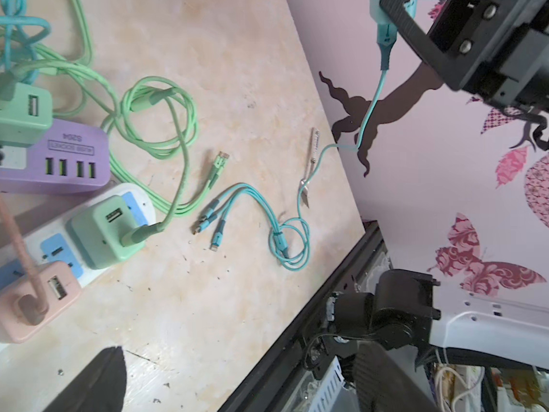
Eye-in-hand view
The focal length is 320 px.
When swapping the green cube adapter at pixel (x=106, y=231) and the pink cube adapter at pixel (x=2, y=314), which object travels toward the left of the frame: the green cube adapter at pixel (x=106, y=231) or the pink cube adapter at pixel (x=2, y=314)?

The green cube adapter.

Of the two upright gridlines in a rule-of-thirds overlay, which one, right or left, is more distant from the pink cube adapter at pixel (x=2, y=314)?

Right.

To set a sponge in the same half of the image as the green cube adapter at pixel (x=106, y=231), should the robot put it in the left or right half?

Left.

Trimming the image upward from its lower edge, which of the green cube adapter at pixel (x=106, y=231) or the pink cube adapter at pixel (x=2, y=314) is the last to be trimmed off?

The green cube adapter.

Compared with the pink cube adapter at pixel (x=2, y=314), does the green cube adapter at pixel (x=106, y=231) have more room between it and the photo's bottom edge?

Yes.

